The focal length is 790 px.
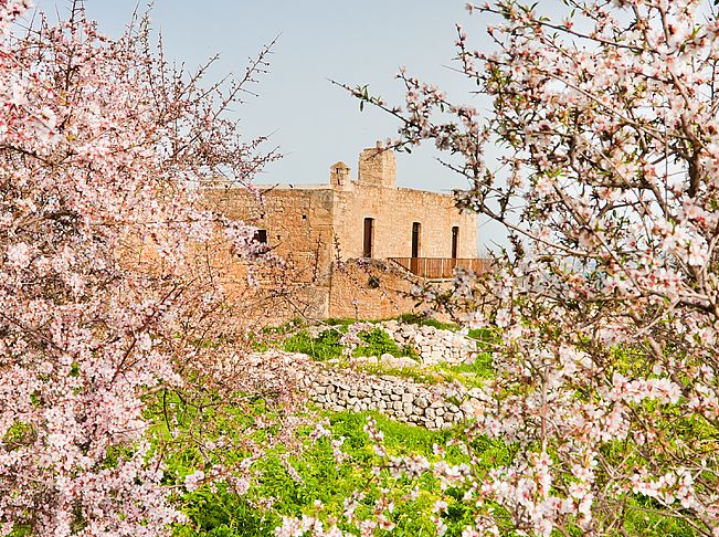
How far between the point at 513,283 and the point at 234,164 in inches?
147

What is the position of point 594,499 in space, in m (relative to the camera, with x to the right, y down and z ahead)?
(0.77, 0.76, 2.61)

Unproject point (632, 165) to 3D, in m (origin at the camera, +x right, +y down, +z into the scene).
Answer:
(0.93, -0.35, 2.75)

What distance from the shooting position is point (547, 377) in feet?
9.12

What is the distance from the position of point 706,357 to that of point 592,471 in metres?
0.85

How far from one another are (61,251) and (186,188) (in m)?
1.57

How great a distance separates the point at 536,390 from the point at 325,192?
17916mm

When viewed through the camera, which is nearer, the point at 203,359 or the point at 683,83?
the point at 683,83

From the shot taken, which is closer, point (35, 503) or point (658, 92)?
point (658, 92)

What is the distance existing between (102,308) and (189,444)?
1.01 metres

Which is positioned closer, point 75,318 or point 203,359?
point 75,318

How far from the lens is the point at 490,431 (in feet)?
9.21

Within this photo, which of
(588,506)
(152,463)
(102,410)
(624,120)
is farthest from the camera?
(152,463)

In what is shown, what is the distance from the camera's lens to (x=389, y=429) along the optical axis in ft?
29.3

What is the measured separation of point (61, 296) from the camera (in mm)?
3886

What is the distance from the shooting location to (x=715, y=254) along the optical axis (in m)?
3.06

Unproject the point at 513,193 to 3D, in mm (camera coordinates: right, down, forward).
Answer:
(629, -306, 3280)

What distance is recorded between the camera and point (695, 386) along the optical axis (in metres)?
2.84

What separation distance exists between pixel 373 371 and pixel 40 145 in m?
7.88

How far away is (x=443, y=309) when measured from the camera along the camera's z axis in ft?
11.0

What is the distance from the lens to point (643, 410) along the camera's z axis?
109 inches

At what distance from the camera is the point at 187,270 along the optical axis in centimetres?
469

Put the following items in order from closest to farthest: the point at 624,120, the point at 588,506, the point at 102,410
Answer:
the point at 588,506 → the point at 624,120 → the point at 102,410
